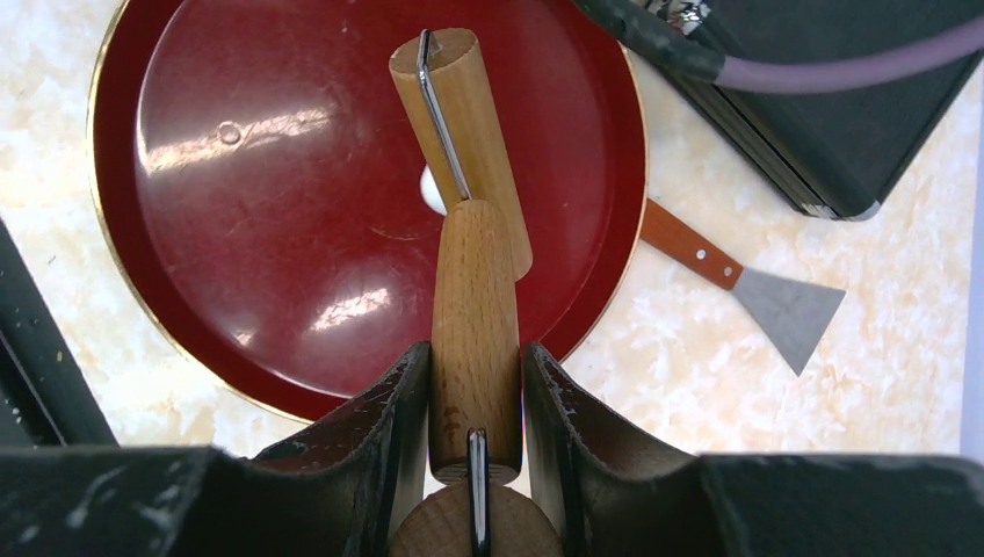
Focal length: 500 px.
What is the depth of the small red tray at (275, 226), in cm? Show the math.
Physical span ≈ 30.0 cm
Opposite edges: (101, 209), (642, 209)
Span in the image = 642 - 101 = 541 px
Depth = focal length × physical span / span in the image = 500 × 30.0 / 541 = 27.7 cm
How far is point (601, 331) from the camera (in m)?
0.37
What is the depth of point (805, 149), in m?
0.31
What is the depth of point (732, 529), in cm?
3.1
